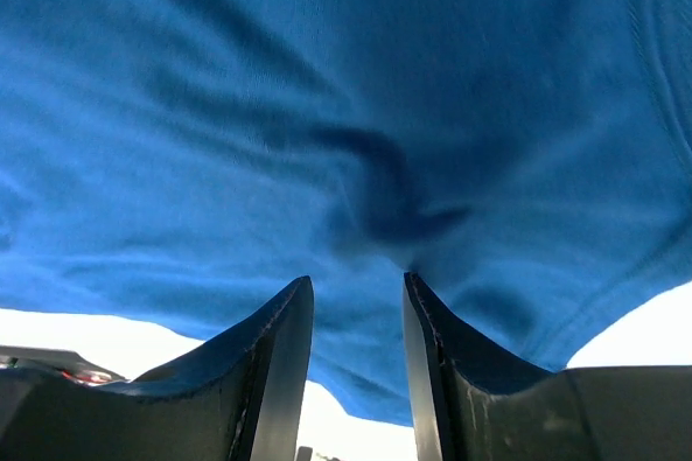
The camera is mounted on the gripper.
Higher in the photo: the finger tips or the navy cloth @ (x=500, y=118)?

The navy cloth @ (x=500, y=118)

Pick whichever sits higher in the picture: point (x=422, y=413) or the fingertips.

The fingertips

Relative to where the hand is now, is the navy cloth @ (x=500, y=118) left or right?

Right

